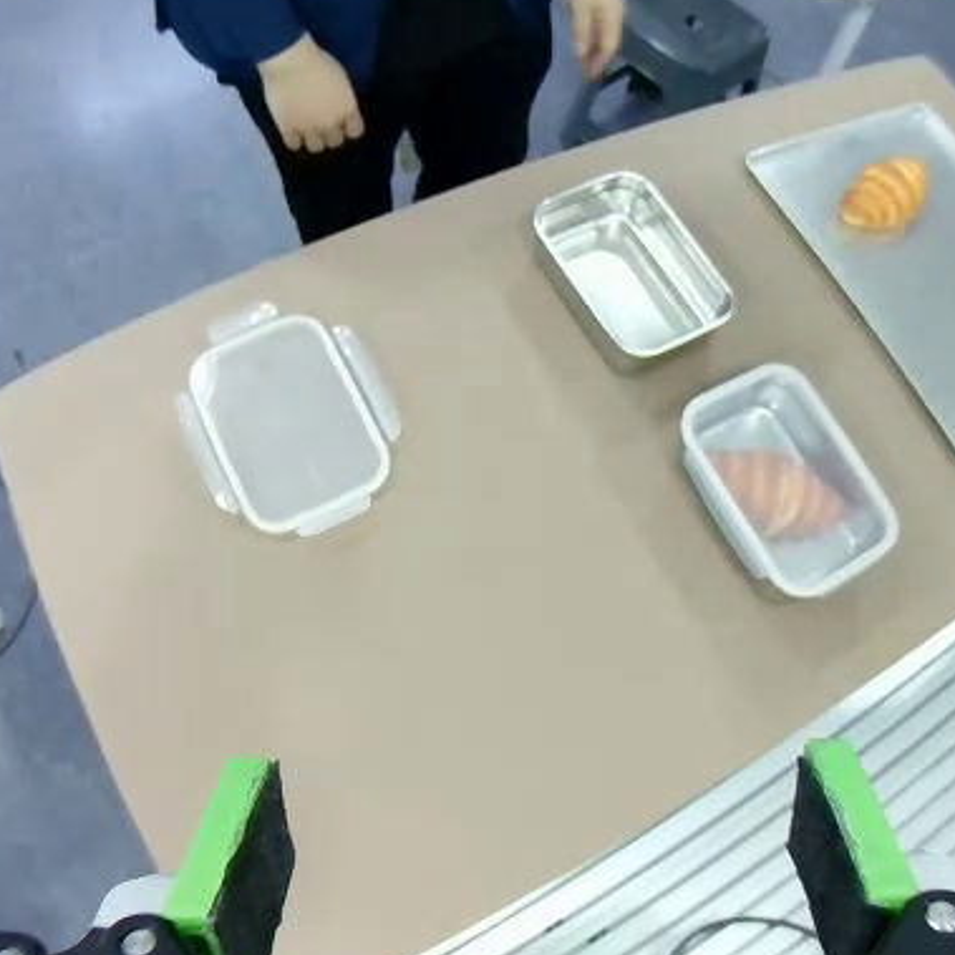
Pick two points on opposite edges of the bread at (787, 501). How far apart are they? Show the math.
Actual size ≈ 10.0 cm
Edge pixels: (738, 452), (818, 532)
Apparent size = √((818 − 738)² + (532 − 452)²) = 113 px
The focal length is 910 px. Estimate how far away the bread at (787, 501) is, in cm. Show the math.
Depth = focal length × actual size ÷ apparent size = 910 × 10.0 ÷ 113 = 80.5 cm
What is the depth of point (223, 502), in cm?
72.1
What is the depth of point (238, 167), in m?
1.92
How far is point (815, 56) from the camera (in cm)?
225.8
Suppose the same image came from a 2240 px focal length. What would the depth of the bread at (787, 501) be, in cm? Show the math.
Depth = focal length × actual size ÷ apparent size = 2240 × 10.0 ÷ 113 = 198.2 cm
